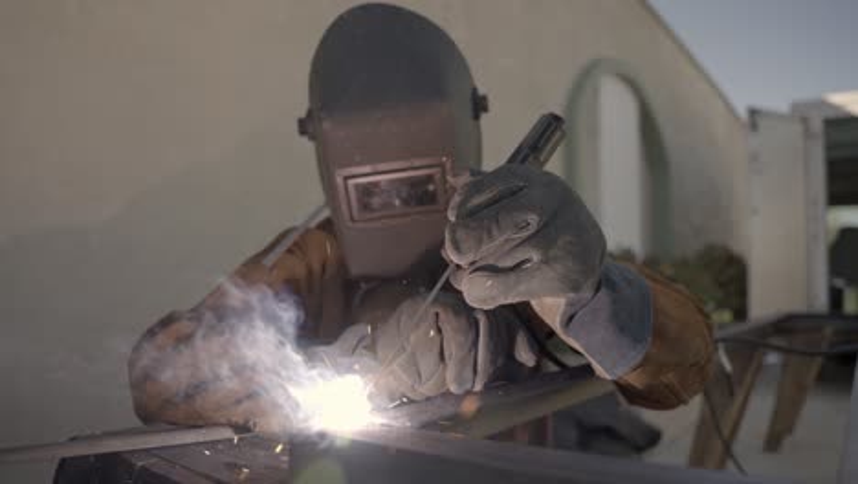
The real width of the welding torch is roughly 4.7 cm.
Relative to the camera, the welder's left glove seen at column 547, row 264 sits at a depth of 103.7 cm.
The jacket sleeve seen at column 222, row 341 is approximately 18.8 cm in width.
In the real scene, the jacket sleeve seen at column 222, row 341 and the welder's left glove seen at column 547, row 264 are separated by 44.5 cm, point to point.
